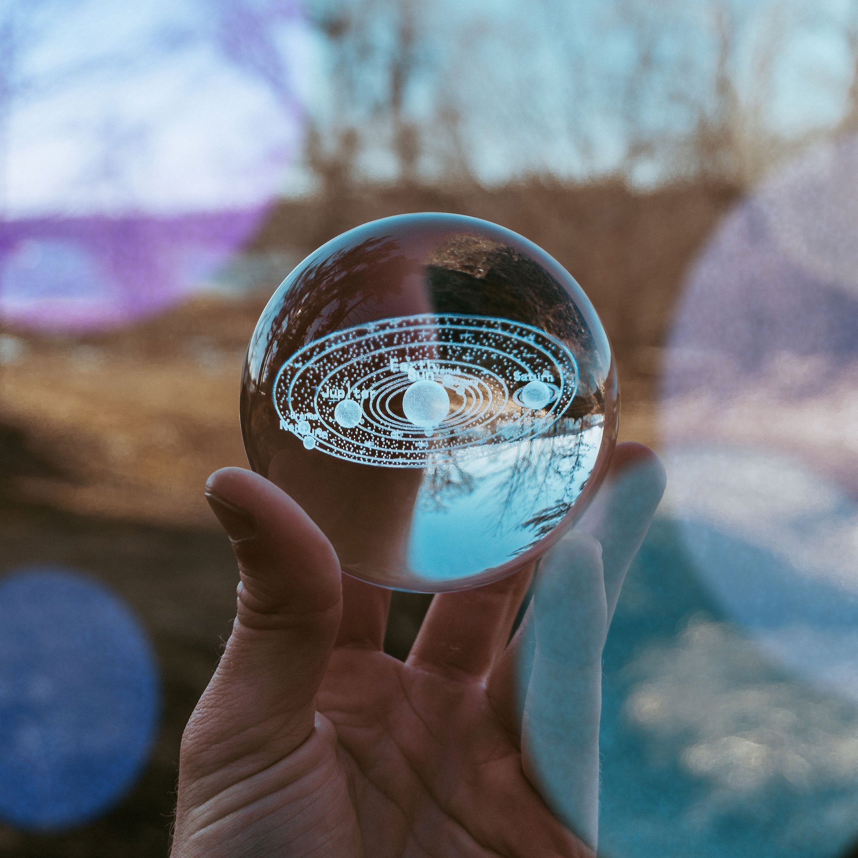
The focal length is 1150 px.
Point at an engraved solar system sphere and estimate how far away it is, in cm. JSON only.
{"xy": [432, 399], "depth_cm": 23.6}
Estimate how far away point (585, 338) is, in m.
0.250
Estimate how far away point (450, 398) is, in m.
0.236
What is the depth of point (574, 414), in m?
0.243
